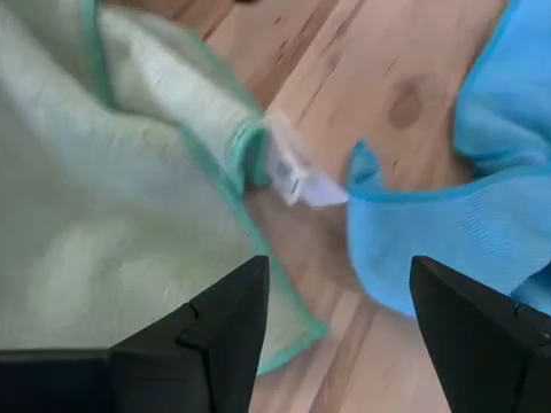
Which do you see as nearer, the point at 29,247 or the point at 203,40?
the point at 29,247

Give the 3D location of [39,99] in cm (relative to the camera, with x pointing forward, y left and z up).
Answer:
(17.3, 10.3, 4.7)

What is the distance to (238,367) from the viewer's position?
0.075 meters

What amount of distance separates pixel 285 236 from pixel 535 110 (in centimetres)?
16.1

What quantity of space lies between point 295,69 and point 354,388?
16.4cm

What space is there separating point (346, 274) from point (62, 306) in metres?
0.123

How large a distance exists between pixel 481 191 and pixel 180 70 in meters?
0.148

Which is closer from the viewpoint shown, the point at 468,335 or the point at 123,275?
the point at 468,335

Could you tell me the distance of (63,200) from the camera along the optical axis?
0.166 meters

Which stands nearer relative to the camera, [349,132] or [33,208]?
[33,208]

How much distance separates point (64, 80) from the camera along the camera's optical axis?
0.580ft

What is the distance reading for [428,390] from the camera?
176 millimetres

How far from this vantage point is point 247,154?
0.167 m

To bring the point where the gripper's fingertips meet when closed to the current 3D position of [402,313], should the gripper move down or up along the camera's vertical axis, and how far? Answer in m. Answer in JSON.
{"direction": "down", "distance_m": 0.034}

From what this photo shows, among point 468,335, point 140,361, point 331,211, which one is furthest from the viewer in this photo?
point 331,211

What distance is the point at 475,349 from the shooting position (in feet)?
0.227

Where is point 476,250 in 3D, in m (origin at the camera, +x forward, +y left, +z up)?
(0.162, -0.093, -0.020)

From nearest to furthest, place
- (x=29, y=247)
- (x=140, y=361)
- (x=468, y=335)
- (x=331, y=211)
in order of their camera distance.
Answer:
(x=140, y=361) < (x=468, y=335) < (x=29, y=247) < (x=331, y=211)

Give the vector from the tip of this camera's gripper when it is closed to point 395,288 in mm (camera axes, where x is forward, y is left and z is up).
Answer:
(54, -33, -17)

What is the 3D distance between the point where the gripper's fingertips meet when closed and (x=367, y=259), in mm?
60

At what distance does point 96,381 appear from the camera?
37 mm

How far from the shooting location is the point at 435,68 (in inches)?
8.69

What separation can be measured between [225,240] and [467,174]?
14.4cm

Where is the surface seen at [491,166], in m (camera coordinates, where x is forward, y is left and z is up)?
(0.195, -0.120, 0.022)

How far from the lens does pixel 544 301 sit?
0.165 metres

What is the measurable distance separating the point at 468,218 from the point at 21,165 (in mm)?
197

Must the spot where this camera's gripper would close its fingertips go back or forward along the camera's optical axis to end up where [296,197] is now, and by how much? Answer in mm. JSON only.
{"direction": "forward", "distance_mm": 70}
